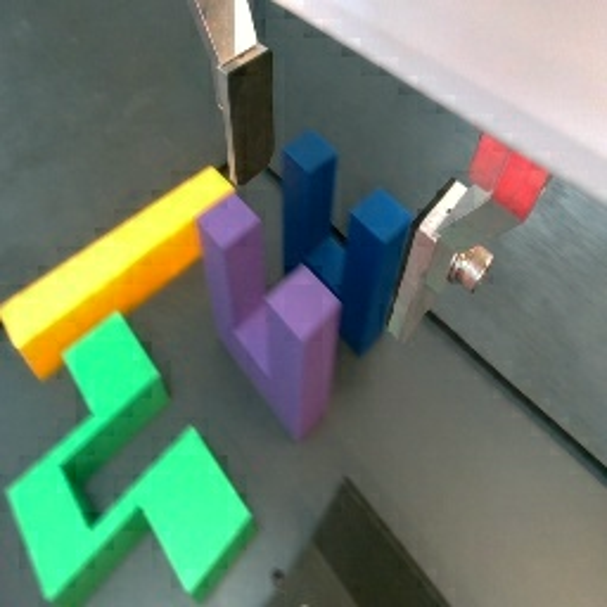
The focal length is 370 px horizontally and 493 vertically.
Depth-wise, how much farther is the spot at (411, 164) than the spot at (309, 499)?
Approximately 8.1 cm.
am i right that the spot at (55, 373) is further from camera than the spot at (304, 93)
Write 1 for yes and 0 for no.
0
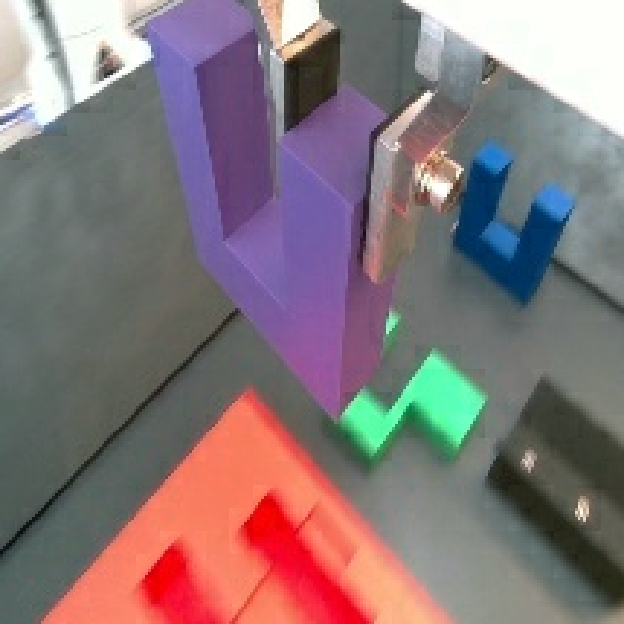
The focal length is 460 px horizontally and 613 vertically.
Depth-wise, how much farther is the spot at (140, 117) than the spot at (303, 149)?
Approximately 29.1 cm.
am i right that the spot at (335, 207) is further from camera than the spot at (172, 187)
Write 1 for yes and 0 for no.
0
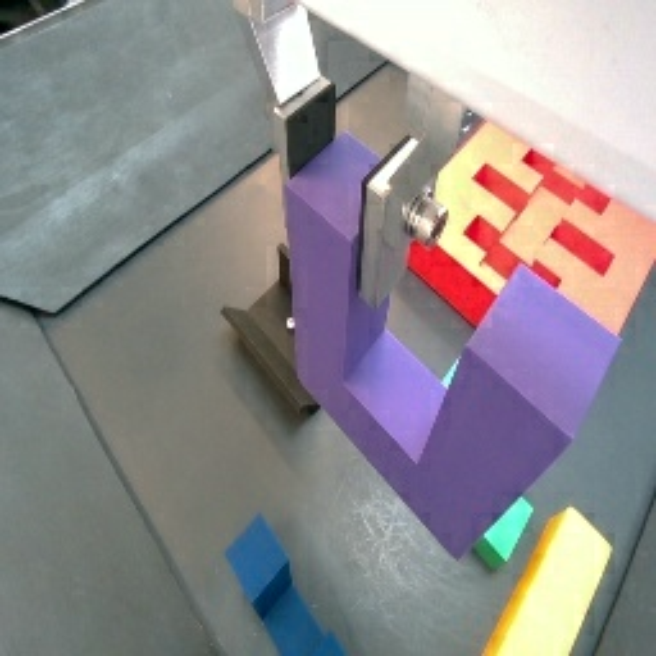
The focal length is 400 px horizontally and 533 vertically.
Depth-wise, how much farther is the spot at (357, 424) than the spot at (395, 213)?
Approximately 7.0 cm.
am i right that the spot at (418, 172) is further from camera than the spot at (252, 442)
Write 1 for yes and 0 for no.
0
